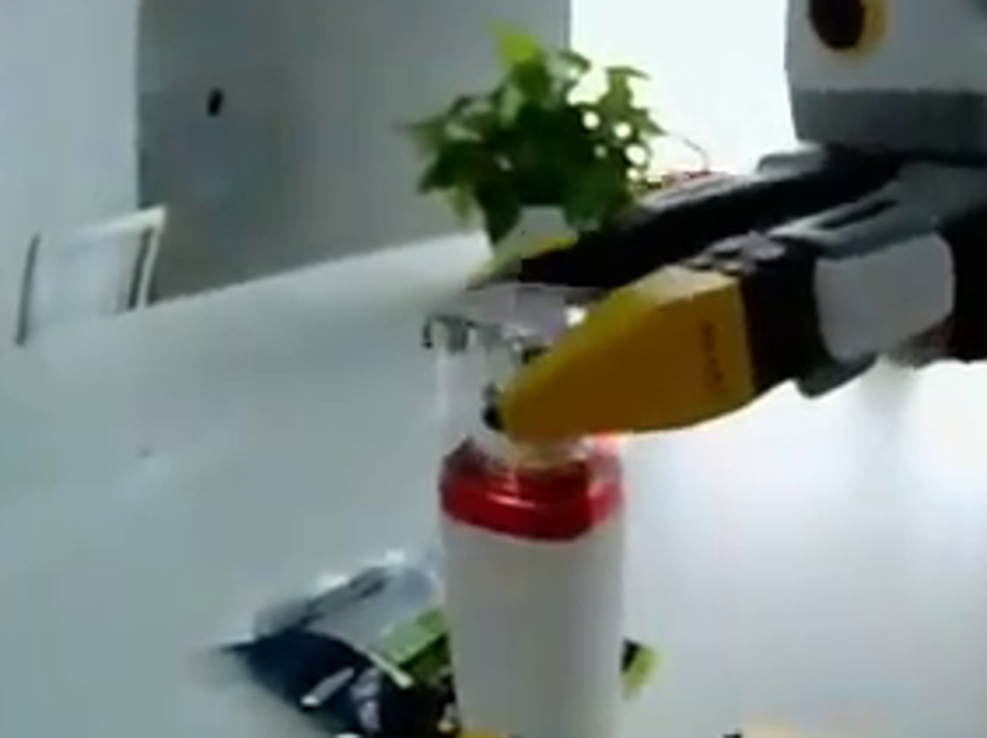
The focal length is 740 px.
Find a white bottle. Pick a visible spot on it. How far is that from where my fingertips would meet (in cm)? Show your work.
Where the fingertips would meet: at (578, 706), depth ≈ 12.4 cm
White bottle: at (533, 512), depth ≈ 15.9 cm
Ahead = object depth - fingertip depth = 15.9 - 12.4 = 3.5 cm
Right of the fingertips ≈ -1.0 cm
Down from the fingertips ≈ -3.1 cm
Total distance = sqrt(ahead^2 + right^2 + down^2) = sqrt(3.5^2 + (-1.0)^2 + (-3.1)^2) = 4.8 cm
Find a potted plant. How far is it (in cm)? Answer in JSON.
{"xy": [547, 145], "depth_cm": 91.1}
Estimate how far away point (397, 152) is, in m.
2.467
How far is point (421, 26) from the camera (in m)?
2.286
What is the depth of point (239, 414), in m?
0.561
